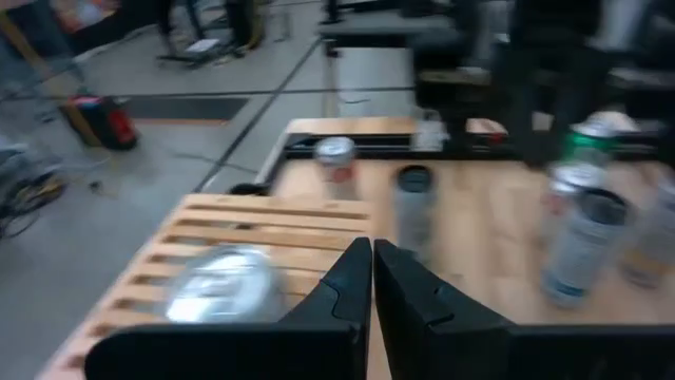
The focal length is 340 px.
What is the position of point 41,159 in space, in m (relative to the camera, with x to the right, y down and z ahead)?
(-2.438, -0.272, 2.756)

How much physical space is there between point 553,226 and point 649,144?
0.334 m

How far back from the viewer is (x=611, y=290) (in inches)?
17.31

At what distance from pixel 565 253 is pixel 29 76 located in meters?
4.511

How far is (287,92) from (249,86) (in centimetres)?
47.5

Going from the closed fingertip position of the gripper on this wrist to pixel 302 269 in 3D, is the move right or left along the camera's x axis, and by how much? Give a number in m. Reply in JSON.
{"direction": "left", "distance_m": 0.046}

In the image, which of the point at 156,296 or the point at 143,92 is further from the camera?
the point at 143,92

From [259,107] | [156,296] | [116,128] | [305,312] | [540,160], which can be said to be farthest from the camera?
[259,107]

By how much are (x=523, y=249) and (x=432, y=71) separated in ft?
1.202

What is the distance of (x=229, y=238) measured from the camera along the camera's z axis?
0.367m

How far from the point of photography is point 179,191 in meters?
2.191

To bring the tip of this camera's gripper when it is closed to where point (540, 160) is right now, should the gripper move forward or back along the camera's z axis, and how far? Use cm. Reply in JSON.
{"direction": "forward", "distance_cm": 9.2}

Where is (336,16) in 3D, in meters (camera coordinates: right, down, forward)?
(-0.011, -0.549, 1.055)

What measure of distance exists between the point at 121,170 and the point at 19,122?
1.838 m

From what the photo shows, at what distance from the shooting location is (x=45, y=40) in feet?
11.196

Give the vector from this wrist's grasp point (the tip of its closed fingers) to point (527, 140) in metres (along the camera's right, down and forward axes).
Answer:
(0.105, -0.051, 0.100)

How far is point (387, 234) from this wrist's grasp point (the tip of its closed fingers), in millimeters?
464

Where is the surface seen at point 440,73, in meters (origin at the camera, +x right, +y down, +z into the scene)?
(0.075, -0.090, 0.257)

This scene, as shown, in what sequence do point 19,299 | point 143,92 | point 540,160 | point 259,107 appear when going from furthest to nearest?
point 143,92 > point 259,107 > point 19,299 > point 540,160

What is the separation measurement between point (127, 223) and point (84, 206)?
450 millimetres

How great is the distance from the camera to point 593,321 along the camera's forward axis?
1.358 ft

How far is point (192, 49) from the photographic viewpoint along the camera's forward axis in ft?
13.289

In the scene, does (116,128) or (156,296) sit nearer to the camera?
(156,296)

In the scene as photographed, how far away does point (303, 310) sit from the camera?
63 mm

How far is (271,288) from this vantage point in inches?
6.73

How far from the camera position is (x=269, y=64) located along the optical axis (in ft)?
12.115
